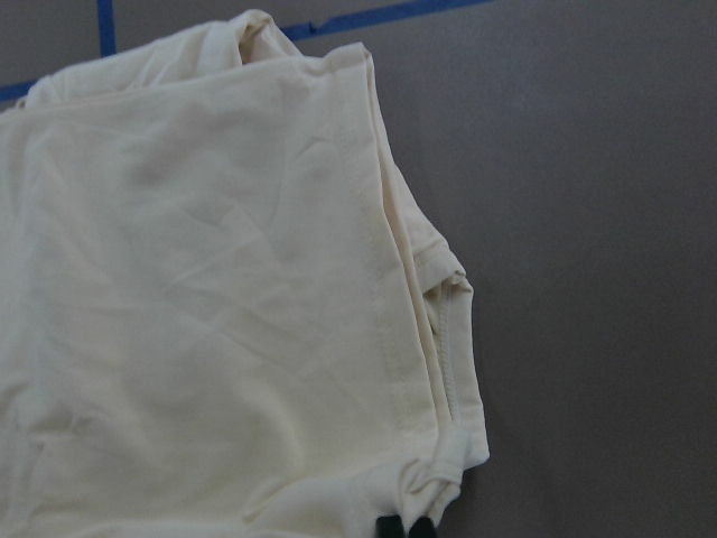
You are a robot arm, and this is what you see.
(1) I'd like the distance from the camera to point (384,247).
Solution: 0.261 metres
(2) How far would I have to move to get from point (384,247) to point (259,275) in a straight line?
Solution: 0.066 metres
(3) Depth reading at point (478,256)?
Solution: 0.275 metres
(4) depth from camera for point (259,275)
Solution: 0.266 metres
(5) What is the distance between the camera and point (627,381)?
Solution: 0.256 metres
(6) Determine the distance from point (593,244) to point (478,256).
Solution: 0.059 metres
